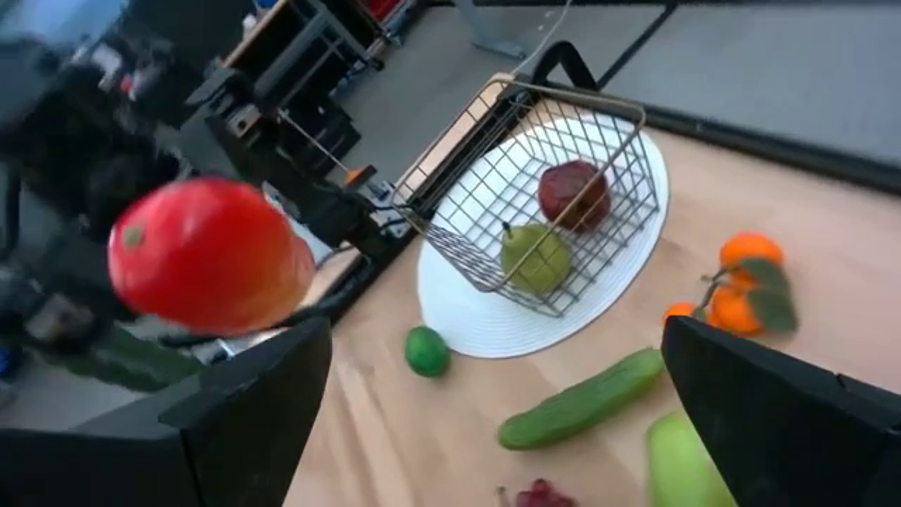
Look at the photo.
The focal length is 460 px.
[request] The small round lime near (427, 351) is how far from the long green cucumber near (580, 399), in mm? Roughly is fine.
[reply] 202
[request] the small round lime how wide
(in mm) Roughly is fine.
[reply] 66
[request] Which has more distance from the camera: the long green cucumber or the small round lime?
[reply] small round lime
